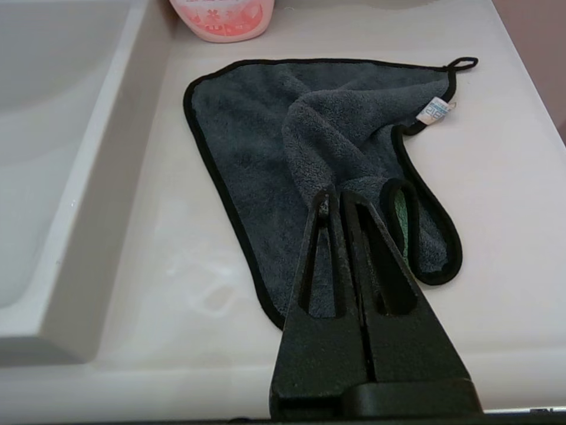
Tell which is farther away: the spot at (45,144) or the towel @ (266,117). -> the spot at (45,144)
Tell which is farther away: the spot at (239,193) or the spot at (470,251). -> the spot at (239,193)
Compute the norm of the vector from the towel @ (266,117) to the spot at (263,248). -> 12.1 centimetres
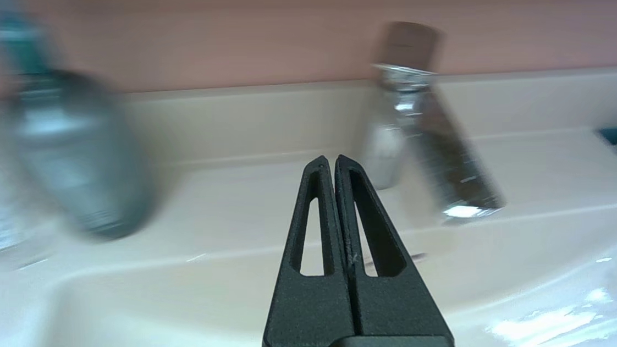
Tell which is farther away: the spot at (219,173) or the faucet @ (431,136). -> the spot at (219,173)
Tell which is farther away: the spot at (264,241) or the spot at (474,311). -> the spot at (474,311)
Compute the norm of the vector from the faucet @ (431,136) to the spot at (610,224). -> 26.5 centimetres
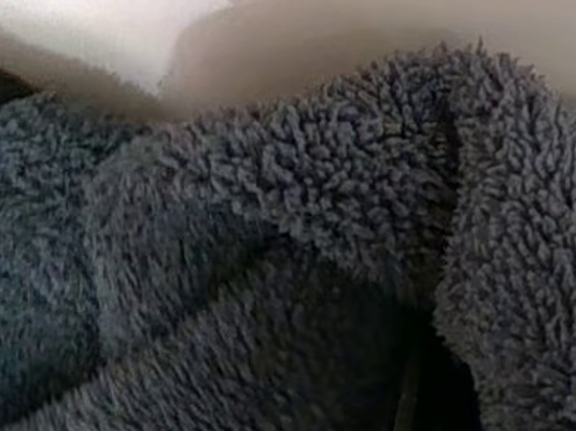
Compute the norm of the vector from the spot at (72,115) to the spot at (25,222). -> 1.6 centimetres
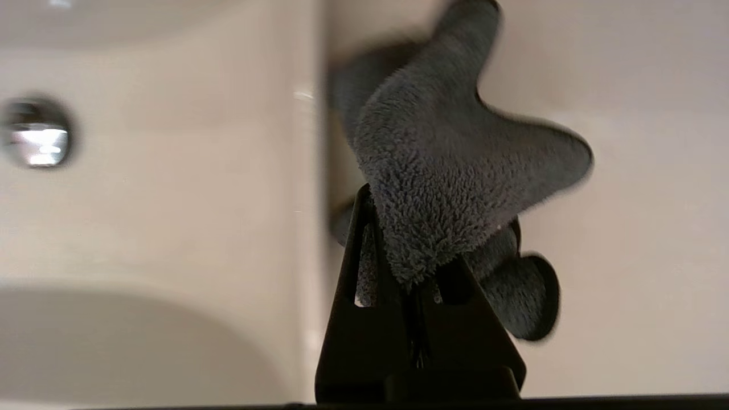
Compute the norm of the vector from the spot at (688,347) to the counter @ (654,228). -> 9.3 centimetres
